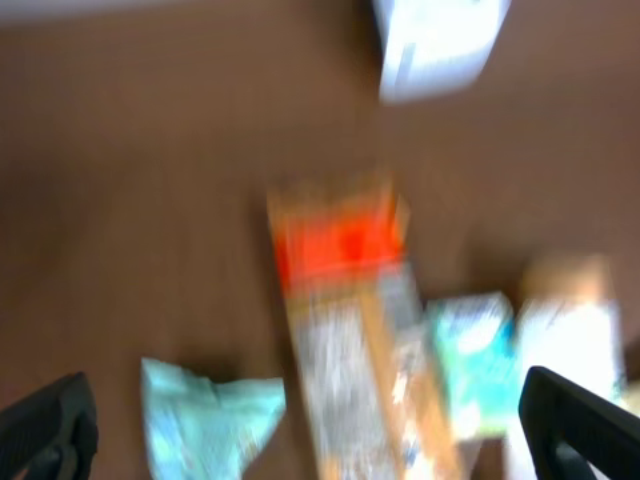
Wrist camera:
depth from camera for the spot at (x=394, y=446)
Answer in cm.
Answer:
Roughly 24.6 centimetres
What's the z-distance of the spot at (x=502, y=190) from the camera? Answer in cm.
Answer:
Roughly 33.1 centimetres
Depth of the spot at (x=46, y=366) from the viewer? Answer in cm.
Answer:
Roughly 27.8 centimetres
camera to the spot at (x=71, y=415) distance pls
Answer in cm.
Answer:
Roughly 8.8 centimetres
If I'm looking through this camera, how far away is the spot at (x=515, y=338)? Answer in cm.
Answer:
Roughly 27.0 centimetres
